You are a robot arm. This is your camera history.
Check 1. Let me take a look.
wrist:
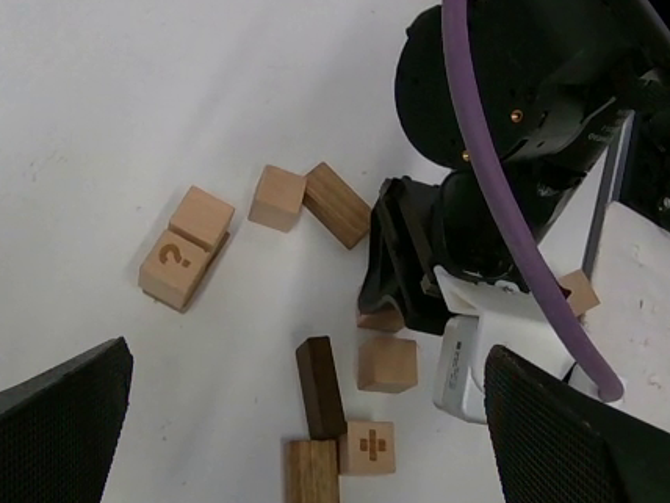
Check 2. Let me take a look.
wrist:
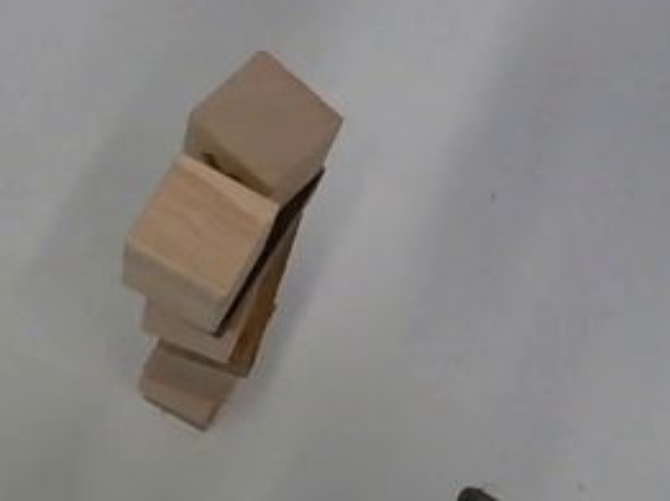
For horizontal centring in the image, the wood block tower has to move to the right.
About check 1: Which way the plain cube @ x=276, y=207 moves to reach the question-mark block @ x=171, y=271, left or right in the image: left.
